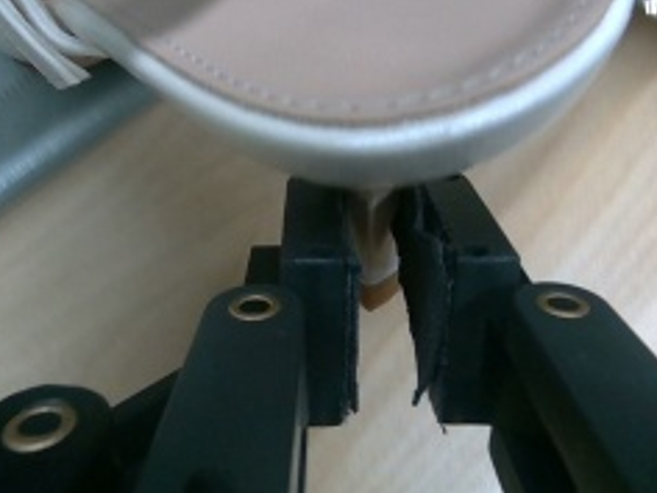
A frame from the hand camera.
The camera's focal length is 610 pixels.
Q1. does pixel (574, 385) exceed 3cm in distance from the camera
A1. yes

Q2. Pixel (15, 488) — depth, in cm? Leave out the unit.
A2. 5.4

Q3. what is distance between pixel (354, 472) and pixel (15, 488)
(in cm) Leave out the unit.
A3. 10.3

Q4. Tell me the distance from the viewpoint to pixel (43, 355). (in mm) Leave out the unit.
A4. 150

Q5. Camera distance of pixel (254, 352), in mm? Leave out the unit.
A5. 70

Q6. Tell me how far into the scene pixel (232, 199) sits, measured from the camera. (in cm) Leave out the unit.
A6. 16.3

